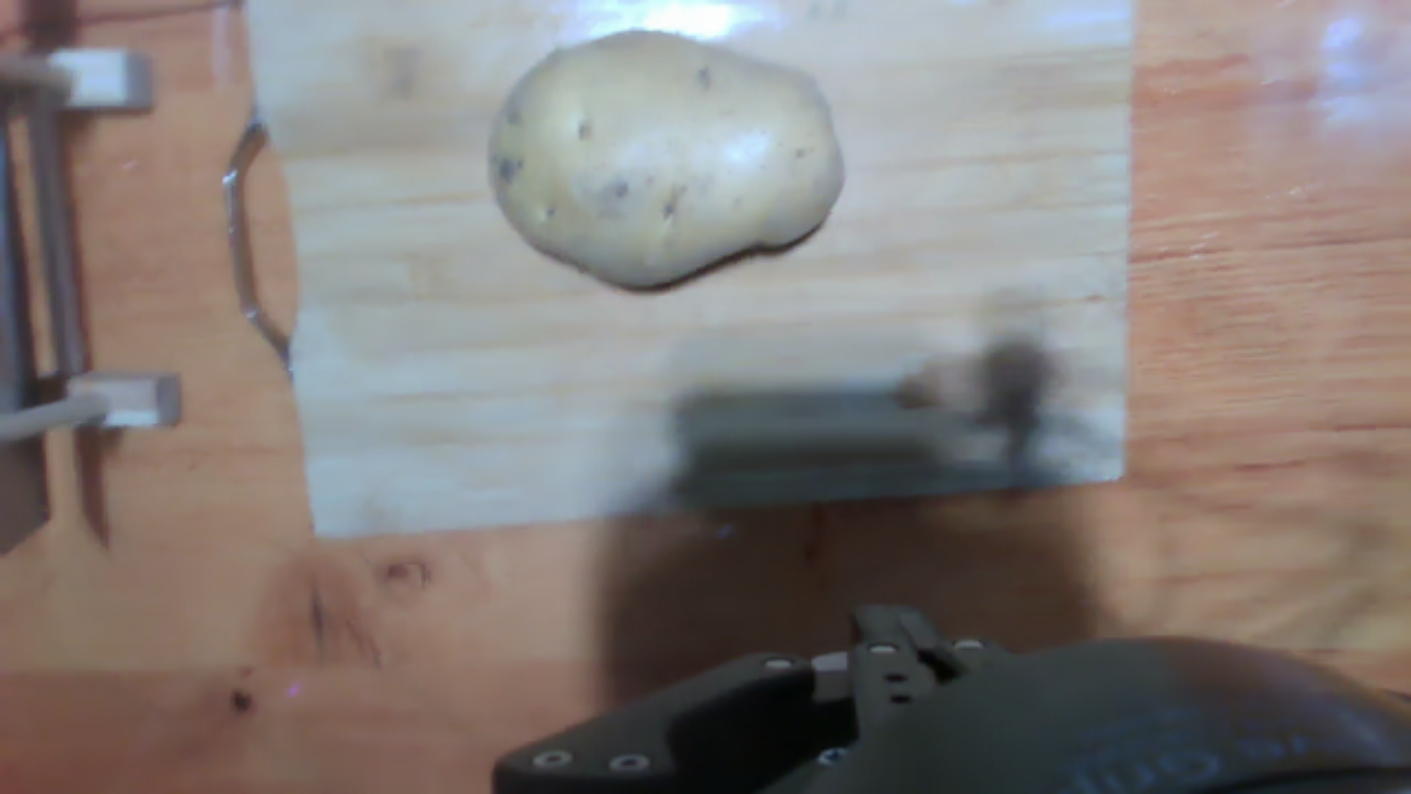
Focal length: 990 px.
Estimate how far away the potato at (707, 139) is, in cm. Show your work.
Real size ≈ 11.7 cm
Endpoints: (497, 200), (825, 106)
Apparent size = sqrt((825 - 497)^2 + (200 - 106)^2) = 341 px
Depth = focal length * real size / apparent size = 990 * 11.7 / 341 = 34.0 cm
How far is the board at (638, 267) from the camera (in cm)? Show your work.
Real size ≈ 32.5 cm
Endpoints: (298, 267), (1125, 267)
Apparent size = 1125 - 298 = 827 px
Depth = focal length * real size / apparent size = 990 * 32.5 / 827 = 38.9 cm
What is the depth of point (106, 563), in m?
0.422
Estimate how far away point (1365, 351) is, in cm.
41.1
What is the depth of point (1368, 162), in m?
0.399
